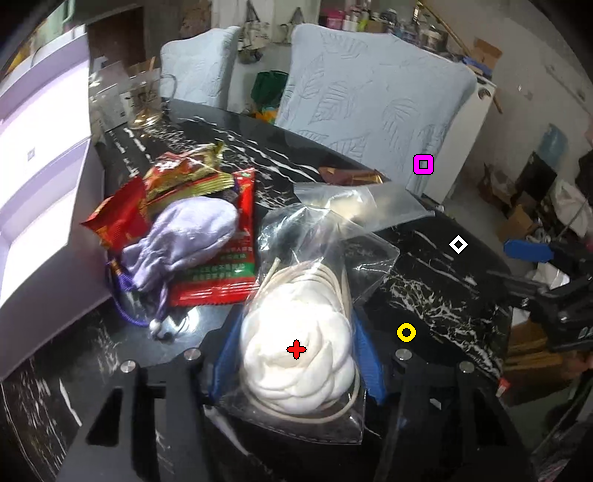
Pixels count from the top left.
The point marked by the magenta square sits 388 mm from the camera.
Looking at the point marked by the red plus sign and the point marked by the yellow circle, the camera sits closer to the point marked by the red plus sign.
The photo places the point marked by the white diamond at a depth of 182 mm.
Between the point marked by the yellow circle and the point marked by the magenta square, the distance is 395 mm.
